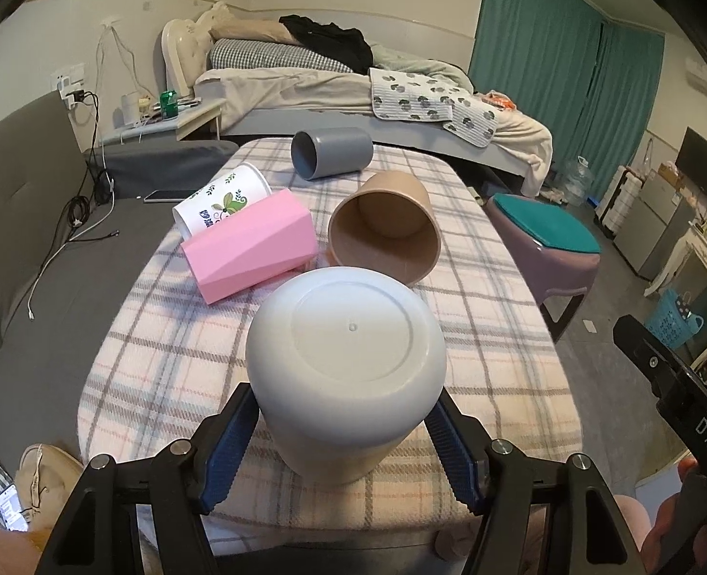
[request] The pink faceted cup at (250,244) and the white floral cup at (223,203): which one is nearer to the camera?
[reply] The pink faceted cup
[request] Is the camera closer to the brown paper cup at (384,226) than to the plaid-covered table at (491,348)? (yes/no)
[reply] No
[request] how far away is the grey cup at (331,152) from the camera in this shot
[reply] Roughly 35.8 cm
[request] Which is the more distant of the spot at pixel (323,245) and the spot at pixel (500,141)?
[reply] The spot at pixel (500,141)
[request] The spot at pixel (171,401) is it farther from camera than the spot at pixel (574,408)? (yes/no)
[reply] No
